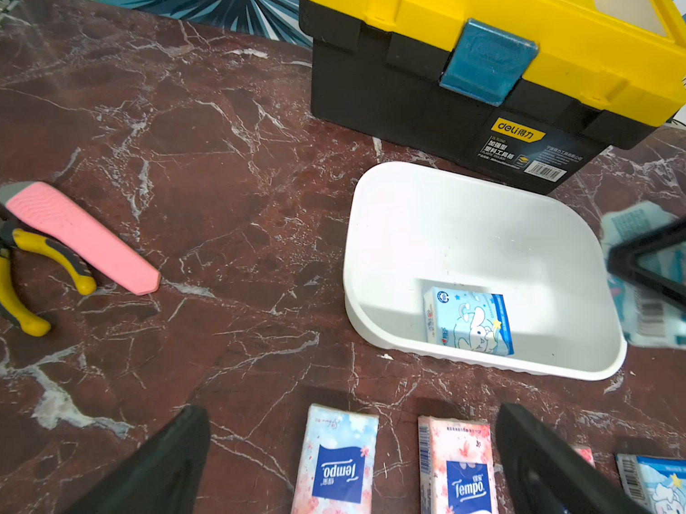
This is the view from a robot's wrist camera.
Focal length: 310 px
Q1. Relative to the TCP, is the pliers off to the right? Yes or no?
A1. No

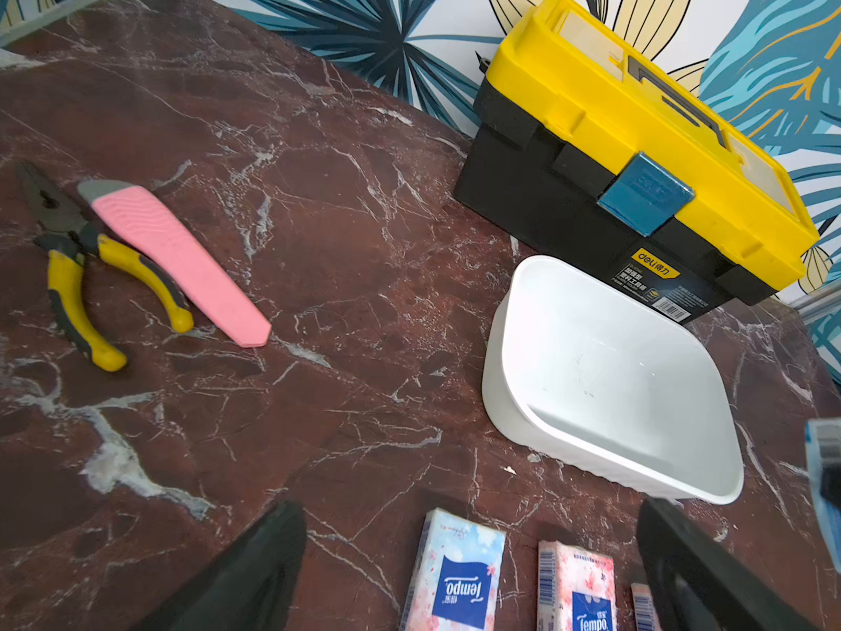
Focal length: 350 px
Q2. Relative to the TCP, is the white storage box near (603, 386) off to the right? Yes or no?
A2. Yes

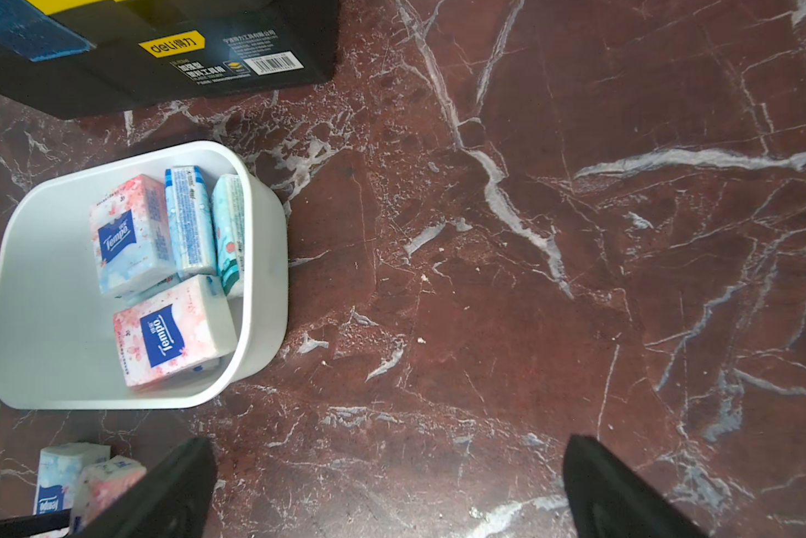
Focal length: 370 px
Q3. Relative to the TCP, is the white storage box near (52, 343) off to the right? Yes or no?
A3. No

